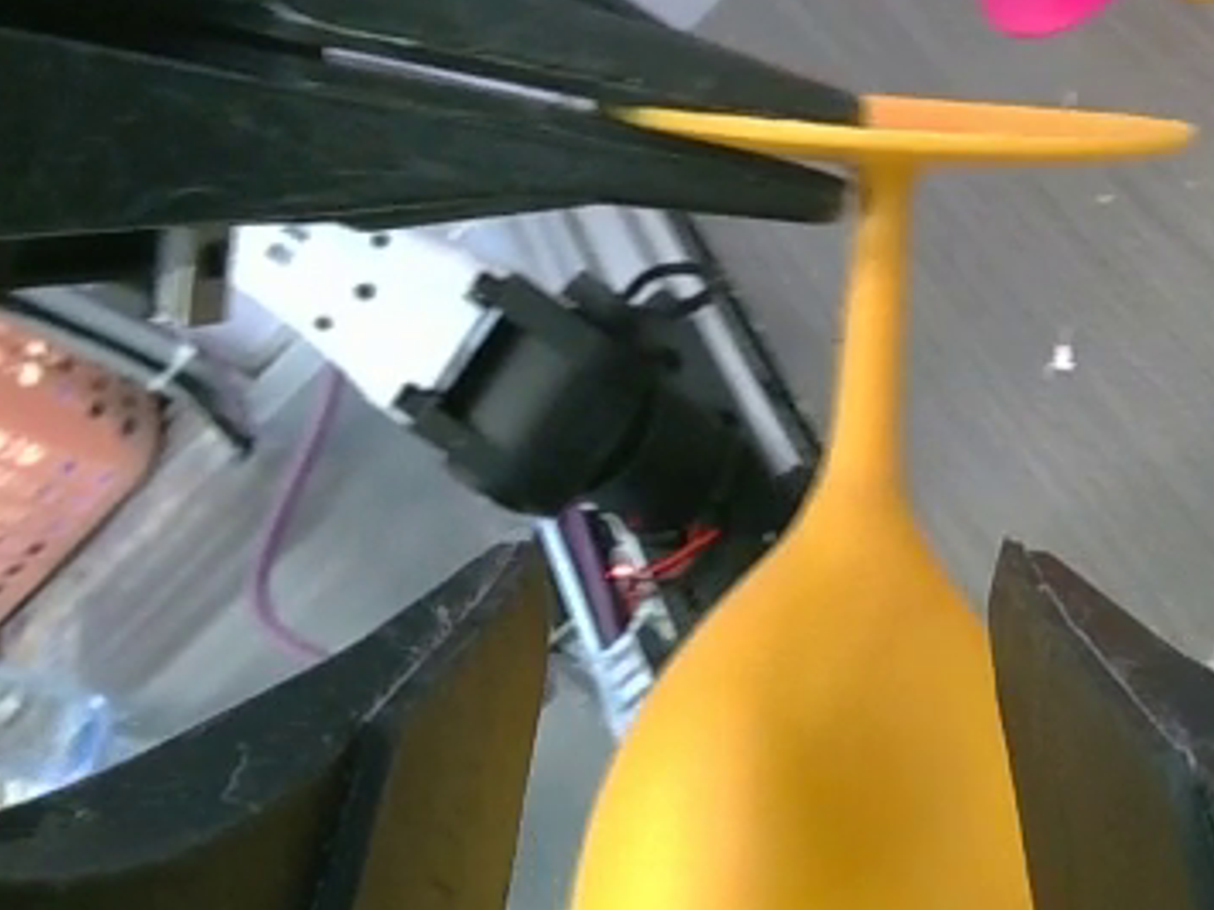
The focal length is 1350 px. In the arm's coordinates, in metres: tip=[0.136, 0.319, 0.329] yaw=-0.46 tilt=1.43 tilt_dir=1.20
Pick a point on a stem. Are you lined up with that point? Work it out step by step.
Stem: pixel (860, 463)
Going straight down, the gripper lands at: (904, 656)
Offset right in the picture: about -0.001 m
Offset up in the picture: about 0.024 m
Picture right, in the arm's axes = (cos(yaw), sin(yaw)) = (cos(-0.46), sin(-0.46)) = (0.896, -0.444)
Picture up, in the arm's axes = (-sin(yaw), cos(yaw)) = (0.444, 0.896)
Move = offset right * picture right + offset up * picture up = -0.001 * (0.896, -0.444) + 0.024 * (0.444, 0.896) = (0.010, 0.022) m
New position = tip + move = (0.136, 0.319) + (0.010, 0.022) = (0.146, 0.341) m
Distance to move = sqrt(0.010^2 + 0.022^2) = 0.024 m
Lined up (within 0.02 m)? 0.024 >= 0.02, so no
